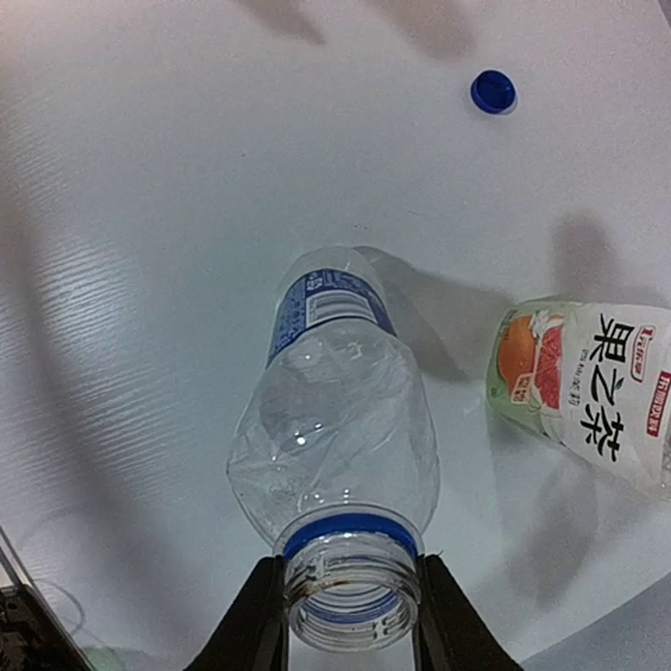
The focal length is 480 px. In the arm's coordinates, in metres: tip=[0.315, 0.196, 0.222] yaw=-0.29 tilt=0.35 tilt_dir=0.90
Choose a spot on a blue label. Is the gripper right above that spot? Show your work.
Blue label: at (323, 297)
Spot straight below the gripper: (349, 579)
Gap right in the picture ≈ 0.006 m, ignoring height (the point only appears left of the landing spot because of the viewpoint)
Gap up in the picture ≈ 0.057 m
Picture right, in the arm's axes = (cos(yaw), sin(yaw)) = (cos(-0.29), sin(-0.29)) = (0.958, -0.286)
Picture up, in the arm's axes = (-sin(yaw), cos(yaw)) = (0.286, 0.958)
Move = gap right × picture right + gap up × picture up = 0.006 × (0.958, -0.286) + 0.057 × (0.286, 0.958) = (0.022, 0.053) m
Goal = tip + move = (0.315, 0.196) + (0.022, 0.053) = (0.337, 0.249) m
Distance to move = √(0.022² + 0.053²) = 0.057 m
Lined up (within 0.02 m)? 0.057 ≥ 0.02, so no
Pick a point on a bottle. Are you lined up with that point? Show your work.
Bottle: at (643, 390)
Spot straight below the gripper: (349, 579)
Gap right in the picture ≈ 0.133 m
Gap up in the picture ≈ 0.018 m
Picture right, in the arm's axes = (cos(yaw), sin(yaw)) = (cos(-0.29), sin(-0.29)) = (0.958, -0.286)
Picture up, in the arm's axes = (-sin(yaw), cos(yaw)) = (0.286, 0.958)
Move = gap right × picture right + gap up × picture up = 0.133 × (0.958, -0.286) + 0.018 × (0.286, 0.958) = (0.133, -0.021) m
Goal = tip + move = (0.315, 0.196) + (0.133, -0.021) = (0.448, 0.175) m
Distance to move = √(0.133² + (-0.021)²) = 0.135 m
Lined up (within 0.02 m)? 0.135 ≥ 0.02, so no
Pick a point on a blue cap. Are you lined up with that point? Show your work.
Blue cap: at (491, 90)
Spot straight below the gripper: (349, 579)
Gap right in the picture ≈ 0.135 m
Gap up in the picture ≈ 0.197 m
Picture right, in the arm's axes = (cos(yaw), sin(yaw)) = (cos(-0.29), sin(-0.29)) = (0.958, -0.286)
Picture up, in the arm's axes = (-sin(yaw), cos(yaw)) = (0.286, 0.958)
Move = gap right × picture right + gap up × picture up = 0.135 × (0.958, -0.286) + 0.197 × (0.286, 0.958) = (0.186, 0.150) m
Goal = tip + move = (0.315, 0.196) + (0.186, 0.150) = (0.501, 0.346) m
Distance to move = √(0.186² + 0.150²) = 0.239 m
Lined up (within 0.02 m)? 0.239 ≥ 0.02, so no
